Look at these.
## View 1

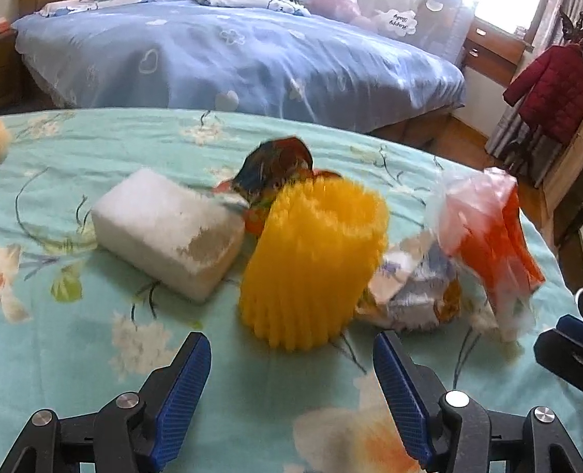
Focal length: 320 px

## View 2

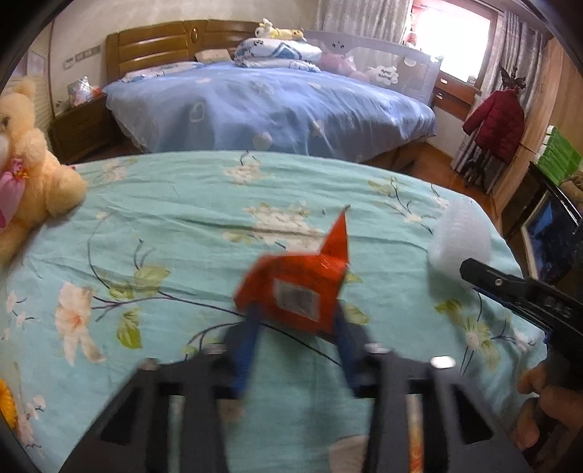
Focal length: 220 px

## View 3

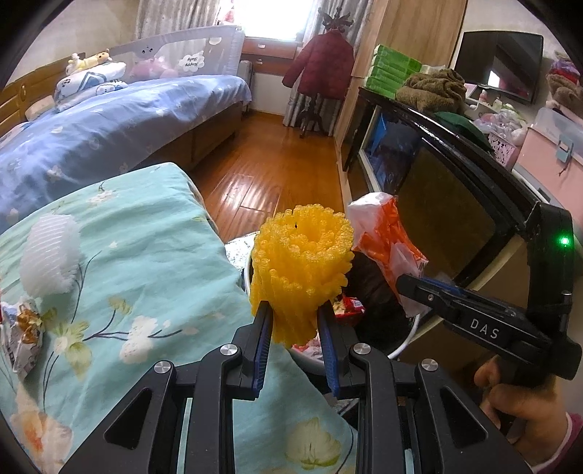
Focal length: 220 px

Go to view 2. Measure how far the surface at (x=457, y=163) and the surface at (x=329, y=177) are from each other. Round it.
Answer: approx. 242 cm
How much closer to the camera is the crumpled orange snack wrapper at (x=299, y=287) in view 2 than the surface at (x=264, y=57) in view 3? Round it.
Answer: 161 cm
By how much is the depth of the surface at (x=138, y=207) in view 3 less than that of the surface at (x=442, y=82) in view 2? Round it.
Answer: 130 cm
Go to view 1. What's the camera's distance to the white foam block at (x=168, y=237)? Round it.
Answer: approx. 16 cm
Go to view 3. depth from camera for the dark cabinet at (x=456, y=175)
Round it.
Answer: approx. 35 cm
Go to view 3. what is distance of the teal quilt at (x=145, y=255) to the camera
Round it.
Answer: approx. 17 cm
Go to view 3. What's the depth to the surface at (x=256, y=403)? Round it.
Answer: approx. 12 cm
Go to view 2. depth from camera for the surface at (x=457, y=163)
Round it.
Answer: approx. 180 cm
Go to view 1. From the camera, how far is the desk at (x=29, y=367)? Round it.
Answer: approx. 11 cm
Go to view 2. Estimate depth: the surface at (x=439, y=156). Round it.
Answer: approx. 199 cm
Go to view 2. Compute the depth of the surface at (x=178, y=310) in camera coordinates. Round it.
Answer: approx. 13 cm
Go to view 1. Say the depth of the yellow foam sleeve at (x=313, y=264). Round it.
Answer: approx. 12 cm
